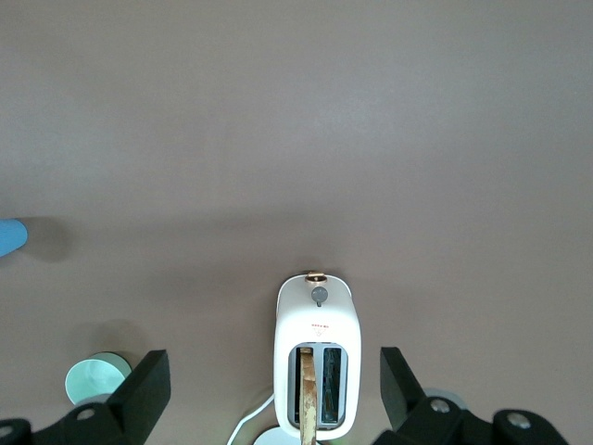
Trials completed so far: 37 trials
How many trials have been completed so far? A total of 37 trials have been completed so far.
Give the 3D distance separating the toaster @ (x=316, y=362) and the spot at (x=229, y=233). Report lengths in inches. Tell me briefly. I'd say 10.9 in.
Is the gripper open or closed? The gripper is open.
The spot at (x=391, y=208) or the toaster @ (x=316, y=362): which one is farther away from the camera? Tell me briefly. The farther one is the spot at (x=391, y=208).
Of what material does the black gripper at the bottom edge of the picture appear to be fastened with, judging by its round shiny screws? Metal
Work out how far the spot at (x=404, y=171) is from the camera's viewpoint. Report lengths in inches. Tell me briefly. Somewhere near 25.1 in.
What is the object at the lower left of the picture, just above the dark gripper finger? A light green cup
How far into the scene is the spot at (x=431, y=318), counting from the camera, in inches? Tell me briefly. It's roughly 27.2 in from the lens.
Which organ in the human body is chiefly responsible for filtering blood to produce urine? The kidney
